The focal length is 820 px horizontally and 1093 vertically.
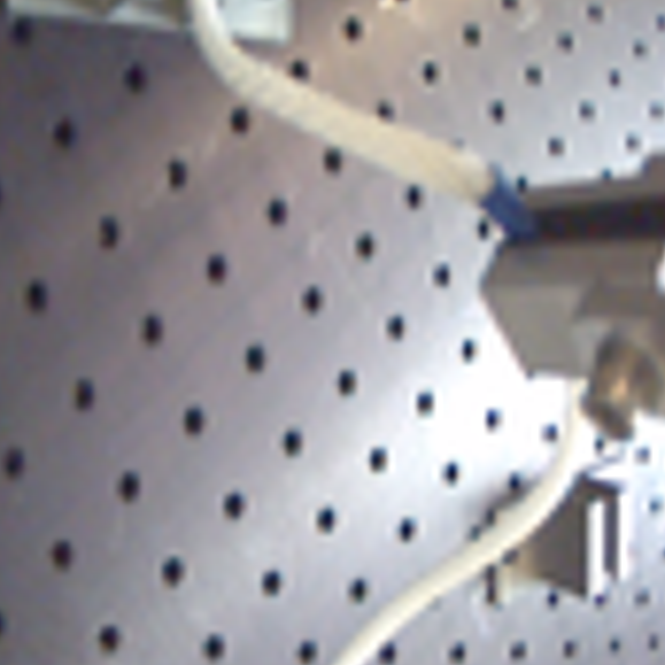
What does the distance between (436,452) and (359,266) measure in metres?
0.061

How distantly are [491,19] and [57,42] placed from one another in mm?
165

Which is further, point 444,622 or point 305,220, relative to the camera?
point 444,622

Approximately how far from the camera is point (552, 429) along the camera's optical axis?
0.332 meters

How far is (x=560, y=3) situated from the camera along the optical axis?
32.0 centimetres

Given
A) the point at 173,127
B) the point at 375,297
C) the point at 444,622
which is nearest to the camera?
the point at 173,127

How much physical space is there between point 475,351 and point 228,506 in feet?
0.343

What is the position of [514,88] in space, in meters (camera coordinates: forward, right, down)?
(0.306, 0.071, -0.071)

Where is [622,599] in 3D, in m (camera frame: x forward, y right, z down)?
(0.364, 0.137, 0.097)

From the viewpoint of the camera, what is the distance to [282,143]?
0.250m

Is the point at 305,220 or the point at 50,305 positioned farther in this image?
the point at 305,220

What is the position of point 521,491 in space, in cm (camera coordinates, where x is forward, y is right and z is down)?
(31.8, 7.6, 4.8)

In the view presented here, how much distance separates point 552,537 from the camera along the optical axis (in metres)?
0.317

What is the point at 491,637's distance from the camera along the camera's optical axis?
31.3cm

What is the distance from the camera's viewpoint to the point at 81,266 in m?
0.217

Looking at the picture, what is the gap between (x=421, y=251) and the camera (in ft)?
0.930

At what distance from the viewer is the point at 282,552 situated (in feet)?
0.846

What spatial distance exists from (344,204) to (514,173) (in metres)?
0.081

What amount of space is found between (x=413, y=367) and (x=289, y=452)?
2.01 inches

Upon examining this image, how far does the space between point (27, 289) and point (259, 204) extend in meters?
0.073

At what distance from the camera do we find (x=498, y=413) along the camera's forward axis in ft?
1.016

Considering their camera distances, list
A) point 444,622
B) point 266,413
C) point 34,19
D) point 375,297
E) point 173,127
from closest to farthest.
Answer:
1. point 34,19
2. point 173,127
3. point 266,413
4. point 375,297
5. point 444,622

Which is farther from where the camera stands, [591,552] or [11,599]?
[591,552]
